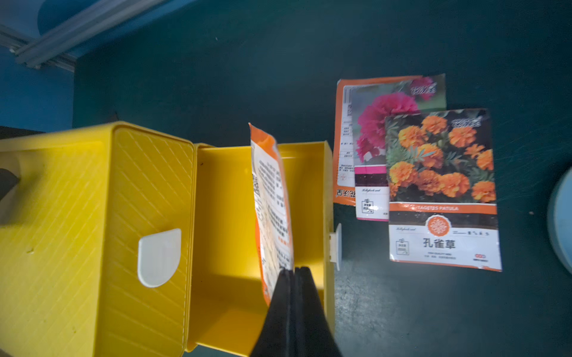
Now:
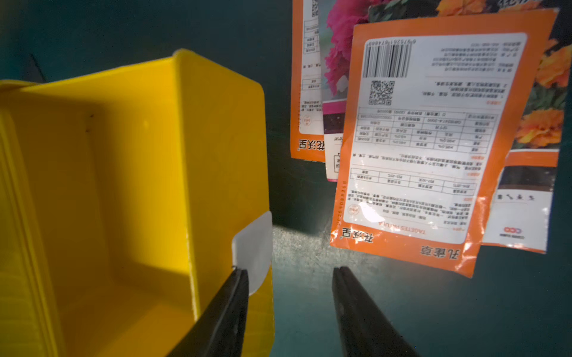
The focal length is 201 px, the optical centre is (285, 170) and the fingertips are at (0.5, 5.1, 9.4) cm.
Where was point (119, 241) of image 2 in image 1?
[204, 257]
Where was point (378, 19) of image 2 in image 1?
[389, 123]
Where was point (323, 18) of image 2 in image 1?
[355, 118]
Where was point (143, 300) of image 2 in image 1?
[220, 306]
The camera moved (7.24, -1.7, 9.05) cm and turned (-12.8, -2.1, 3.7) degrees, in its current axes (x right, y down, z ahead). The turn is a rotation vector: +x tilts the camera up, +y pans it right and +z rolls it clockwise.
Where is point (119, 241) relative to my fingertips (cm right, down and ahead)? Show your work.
Match in image 1: (204, 257)
Lens distortion: small
Without the rotation = (204, 257) rotated by (12.8, 2.1, -3.7) degrees = (222, 211)
Parallax in x = 222 − 119 = 103 px
Pixels from centre = 222 − 285 = -63 px
Depth = (focal length × move right − pixels from centre × move ahead) ÷ parallax = (201 × 7.24 − (-63) × 9.05) ÷ 103 = (1455.24 − (-570.15)) ÷ 103 = 2025.39 ÷ 103 = 19.7 cm
Right of the camera ≈ -16.3 cm
Down from the camera ≈ 6.5 cm
From the fingertips = (right, down, depth) − fingertips = (-16.3, 6.5, 19.7) − (0.5, 5.1, 9.4) = (-16.8, 1.4, 10.3) cm
Between the fingers? no
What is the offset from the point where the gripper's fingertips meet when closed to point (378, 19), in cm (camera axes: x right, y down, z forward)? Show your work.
Match in image 1: (389, 123)
Lens distortion: small, but non-square pixels can throw off triangulation
Estimated depth ≈ 15.4 cm
Right of the camera ≈ 7.2 cm
Down from the camera ≈ -10.8 cm
From the fingertips = (right, down, depth) − fingertips = (7.2, -10.8, 15.4) − (0.5, 5.1, 9.4) = (6.7, -15.9, 6.0) cm
Between the fingers? no
